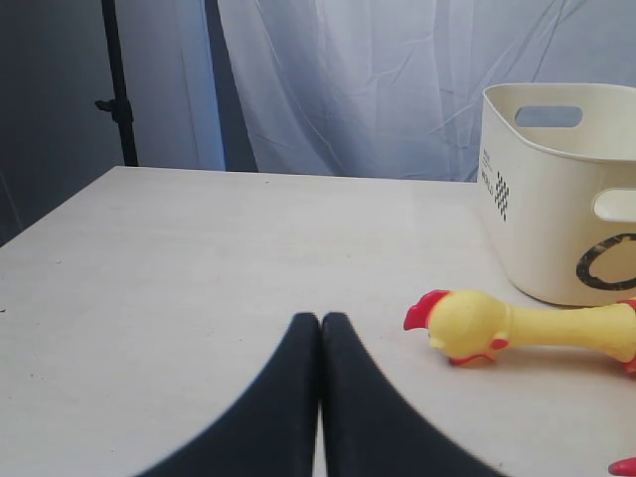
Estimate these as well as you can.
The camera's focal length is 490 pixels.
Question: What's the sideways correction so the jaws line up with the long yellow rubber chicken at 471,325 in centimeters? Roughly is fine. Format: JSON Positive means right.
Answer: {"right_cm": 11}

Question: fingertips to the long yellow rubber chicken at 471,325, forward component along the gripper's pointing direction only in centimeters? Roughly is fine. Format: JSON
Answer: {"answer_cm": 20}

